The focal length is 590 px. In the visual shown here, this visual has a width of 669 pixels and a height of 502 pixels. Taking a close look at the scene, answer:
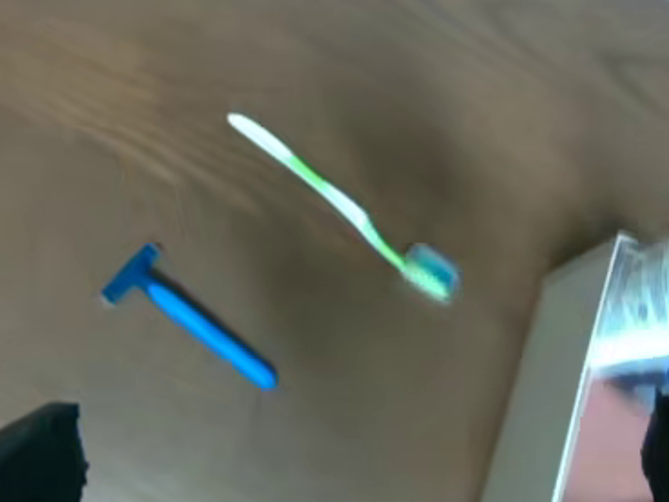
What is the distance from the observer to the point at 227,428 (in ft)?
1.141

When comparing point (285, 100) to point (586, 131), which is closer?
point (285, 100)

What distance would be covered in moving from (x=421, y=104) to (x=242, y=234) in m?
0.168

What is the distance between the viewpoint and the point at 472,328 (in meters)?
0.388

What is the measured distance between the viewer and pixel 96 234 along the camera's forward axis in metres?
0.372

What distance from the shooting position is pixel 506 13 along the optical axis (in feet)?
1.563

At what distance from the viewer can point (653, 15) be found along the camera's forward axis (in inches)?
19.74

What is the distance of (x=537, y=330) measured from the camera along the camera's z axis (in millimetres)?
377

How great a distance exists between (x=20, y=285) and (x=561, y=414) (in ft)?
1.026

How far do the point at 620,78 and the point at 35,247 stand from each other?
456mm

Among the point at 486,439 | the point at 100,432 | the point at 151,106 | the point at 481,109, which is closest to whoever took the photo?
the point at 100,432

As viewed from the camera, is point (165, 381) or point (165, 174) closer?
point (165, 381)

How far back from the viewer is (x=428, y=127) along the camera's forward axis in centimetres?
43.1

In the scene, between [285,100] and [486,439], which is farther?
[285,100]

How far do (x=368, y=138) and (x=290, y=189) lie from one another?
0.070 meters

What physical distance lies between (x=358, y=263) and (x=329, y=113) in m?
0.114

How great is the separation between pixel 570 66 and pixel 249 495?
0.398 m

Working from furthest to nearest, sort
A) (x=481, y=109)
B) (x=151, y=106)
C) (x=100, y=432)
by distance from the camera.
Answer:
(x=481, y=109) → (x=151, y=106) → (x=100, y=432)

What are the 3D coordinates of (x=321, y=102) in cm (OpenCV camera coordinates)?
(-0.9, -10.8, 42.5)

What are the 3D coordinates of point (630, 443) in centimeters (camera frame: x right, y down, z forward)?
(19.1, 12.4, 37.8)

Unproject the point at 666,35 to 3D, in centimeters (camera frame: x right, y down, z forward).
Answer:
(29.1, -18.9, 49.6)

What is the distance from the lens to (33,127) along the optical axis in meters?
0.387

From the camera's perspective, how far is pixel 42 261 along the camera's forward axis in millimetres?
362
